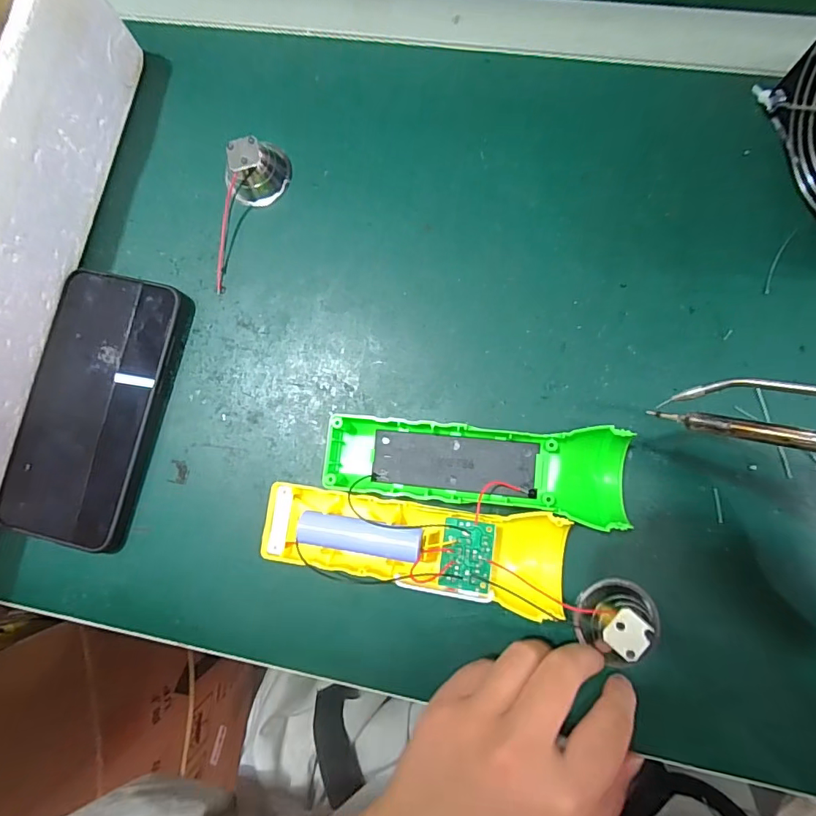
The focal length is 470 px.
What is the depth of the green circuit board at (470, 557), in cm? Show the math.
Edge pixels: (471, 520), (463, 593)
Physical size ≈ 3.9 cm
Apparent size = √((471 - 463)² + (593 - 520)²) = 73 px
Depth = focal length × physical size / apparent size = 470 × 3.9 / 73 = 25.1 cm
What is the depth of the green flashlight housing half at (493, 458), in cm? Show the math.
Edge pixels: (322, 466), (622, 479)
Physical size ≈ 16.8 cm
Apparent size = √((622 - 322)² + (479 - 466)²) = 300 px
Depth = focal length × physical size / apparent size = 470 × 16.8 / 300 = 26.3 cm
